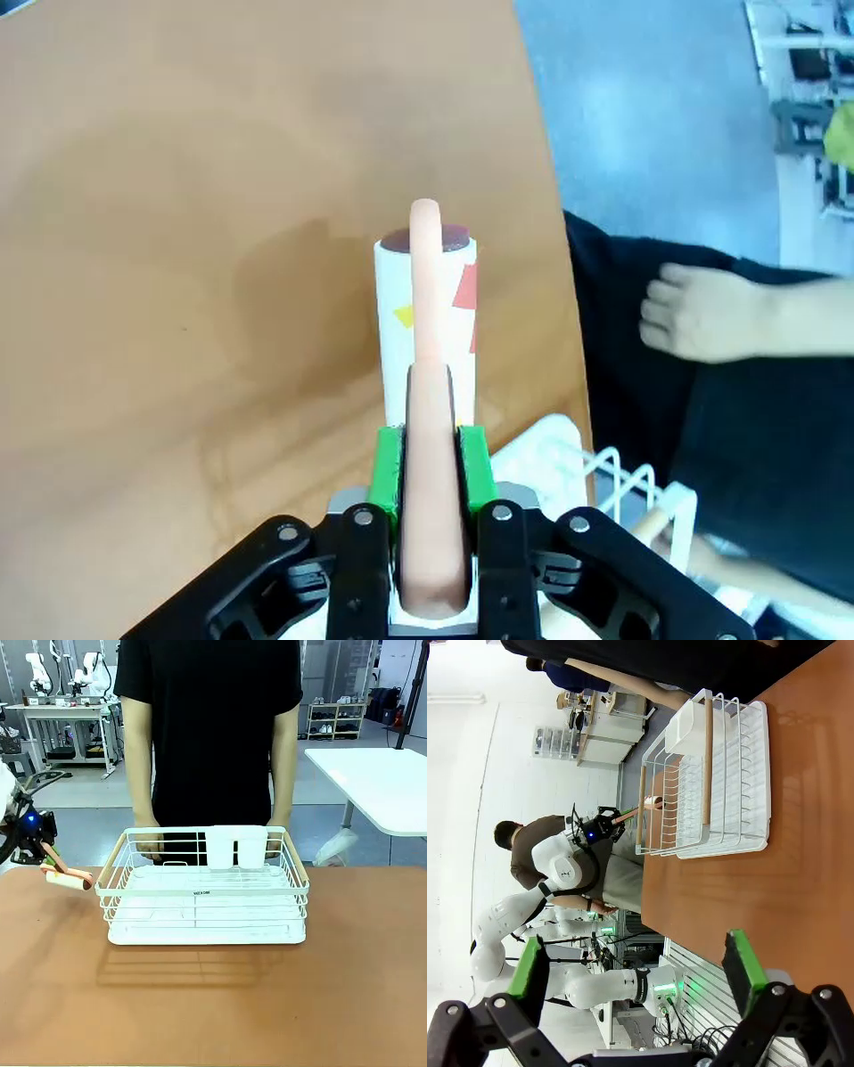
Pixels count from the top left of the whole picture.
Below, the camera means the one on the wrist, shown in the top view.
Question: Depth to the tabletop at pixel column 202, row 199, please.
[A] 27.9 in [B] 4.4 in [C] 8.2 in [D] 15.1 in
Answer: [C] 8.2 in

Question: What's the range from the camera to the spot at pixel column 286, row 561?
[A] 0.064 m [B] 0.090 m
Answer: [B] 0.090 m

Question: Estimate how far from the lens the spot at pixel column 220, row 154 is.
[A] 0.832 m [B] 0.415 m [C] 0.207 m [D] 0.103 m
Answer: [C] 0.207 m

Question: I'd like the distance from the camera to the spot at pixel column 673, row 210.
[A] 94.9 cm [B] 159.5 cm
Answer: [B] 159.5 cm

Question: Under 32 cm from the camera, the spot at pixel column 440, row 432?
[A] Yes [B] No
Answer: [A] Yes

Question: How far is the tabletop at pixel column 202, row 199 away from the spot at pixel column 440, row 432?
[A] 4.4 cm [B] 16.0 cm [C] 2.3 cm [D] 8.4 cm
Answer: [B] 16.0 cm

